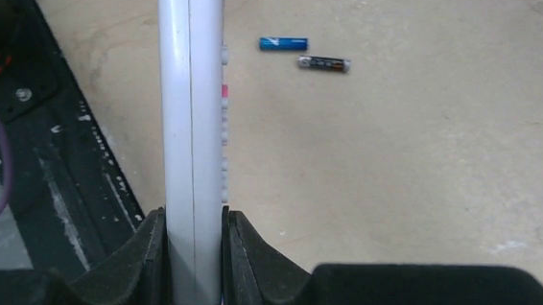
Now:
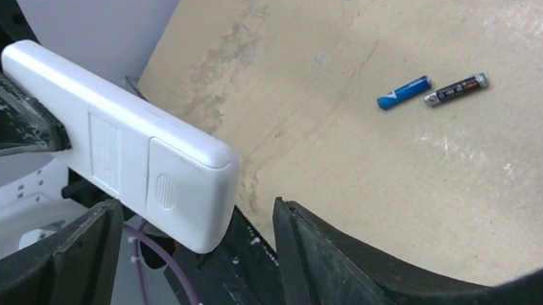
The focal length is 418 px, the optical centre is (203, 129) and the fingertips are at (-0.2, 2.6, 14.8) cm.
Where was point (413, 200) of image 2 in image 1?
[250, 137]
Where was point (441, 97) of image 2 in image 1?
[312, 63]
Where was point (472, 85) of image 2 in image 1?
[337, 66]
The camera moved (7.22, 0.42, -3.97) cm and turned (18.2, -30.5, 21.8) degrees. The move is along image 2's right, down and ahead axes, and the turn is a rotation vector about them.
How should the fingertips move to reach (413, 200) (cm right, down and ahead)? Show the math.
Same point in image 1: (250, 137)
Lens distortion: small
With the camera's turn undone = (250, 137) rotated by (-18.2, 30.5, -21.8) degrees = (554, 218)
Disparity in x = 554 - 413 = 141 px
Pixels from centre = 554 - 203 = 351 px
Depth = (focal length × move right - pixels from centre × move ahead) / disparity = (418 × 7.22 - 351 × (-3.97)) / 141 = (3017.96 - (-1393.47)) / 141 = 4411.43 / 141 = 31.3 cm
Right of the camera = (x - centre x) × depth / focal length = (413 - 203) × 31.3 / 418 = 15.7 cm
Down from the camera = (y - centre y) × depth / focal length = (200 - 129) × 31.3 / 418 = 5.3 cm
Offset = (right, down, depth) - fingertips = (15.7, 5.3, 31.3) - (-0.2, 2.6, 14.8) = (15.9, 2.7, 16.5) cm
Between the fingers? no
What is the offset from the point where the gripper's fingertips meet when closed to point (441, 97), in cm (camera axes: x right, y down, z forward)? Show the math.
Same point in image 1: (312, 63)
Lens distortion: small
With the camera's turn undone = (312, 63) rotated by (-18.2, 30.5, -21.8) degrees = (590, 98)
Disparity in x = 590 - 441 = 149 px
Pixels from centre = 590 - 203 = 387 px
Depth = (focal length × move right - pixels from centre × move ahead) / disparity = (418 × 7.22 - 387 × (-3.97)) / 149 = (3017.96 - (-1536.39)) / 149 = 4554.35 / 149 = 30.6 cm
Right of the camera ≈ 17.6 cm
Down from the camera ≈ -2.4 cm
Offset = (right, down, depth) - fingertips = (17.6, -2.4, 30.6) - (-0.2, 2.6, 14.8) = (17.8, -5.0, 15.8) cm
Between the fingers? no
